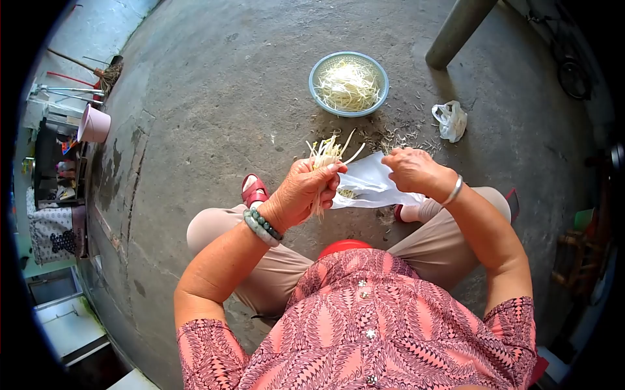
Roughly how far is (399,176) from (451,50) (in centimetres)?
70.3

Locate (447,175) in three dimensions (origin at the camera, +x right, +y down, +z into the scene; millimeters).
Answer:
(206, -25, 271)

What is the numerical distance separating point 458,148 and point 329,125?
1.870 feet

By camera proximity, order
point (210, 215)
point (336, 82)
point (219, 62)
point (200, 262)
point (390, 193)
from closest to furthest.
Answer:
point (200, 262) → point (210, 215) → point (390, 193) → point (336, 82) → point (219, 62)

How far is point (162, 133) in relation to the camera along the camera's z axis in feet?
2.860

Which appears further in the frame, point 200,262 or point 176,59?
point 176,59

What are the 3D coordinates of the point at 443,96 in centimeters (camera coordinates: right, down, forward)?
(57.0, -43.1, 70.9)

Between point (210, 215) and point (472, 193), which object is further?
point (210, 215)

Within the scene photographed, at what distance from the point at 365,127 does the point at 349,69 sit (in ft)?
0.770

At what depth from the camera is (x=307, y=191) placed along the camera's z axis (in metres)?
0.264

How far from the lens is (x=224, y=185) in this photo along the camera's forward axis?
79.3 cm

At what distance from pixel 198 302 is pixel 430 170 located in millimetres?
405

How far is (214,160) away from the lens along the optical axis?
0.805 metres

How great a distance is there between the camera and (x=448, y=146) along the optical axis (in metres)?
0.706

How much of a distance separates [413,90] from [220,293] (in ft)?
3.075

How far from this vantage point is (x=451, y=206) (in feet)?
0.864

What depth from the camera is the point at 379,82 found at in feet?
2.176

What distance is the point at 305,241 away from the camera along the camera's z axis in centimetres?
74.7

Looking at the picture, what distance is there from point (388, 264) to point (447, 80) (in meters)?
0.898

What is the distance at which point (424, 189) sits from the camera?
0.289 metres

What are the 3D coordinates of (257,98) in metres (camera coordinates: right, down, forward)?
(-0.275, -0.411, 0.789)

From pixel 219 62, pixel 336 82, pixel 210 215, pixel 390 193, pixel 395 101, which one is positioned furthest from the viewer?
pixel 219 62

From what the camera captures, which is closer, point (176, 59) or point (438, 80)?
point (438, 80)
